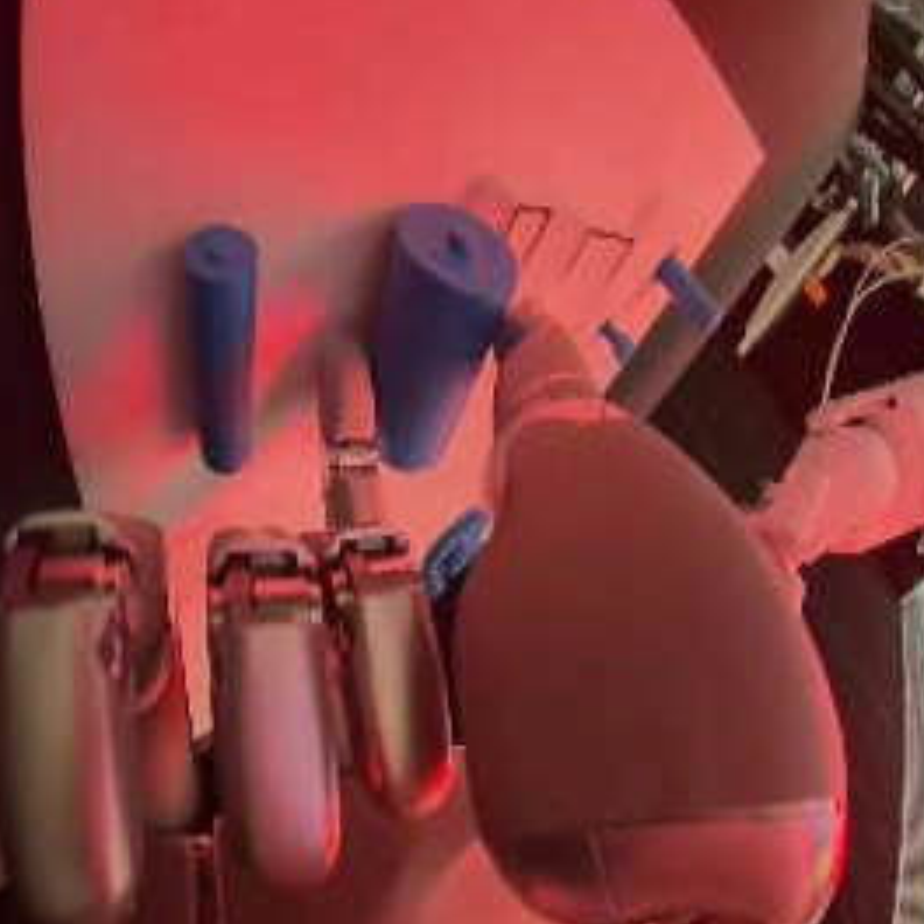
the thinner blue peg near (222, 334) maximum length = 5.0 cm.
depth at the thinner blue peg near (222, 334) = 8.4 cm.
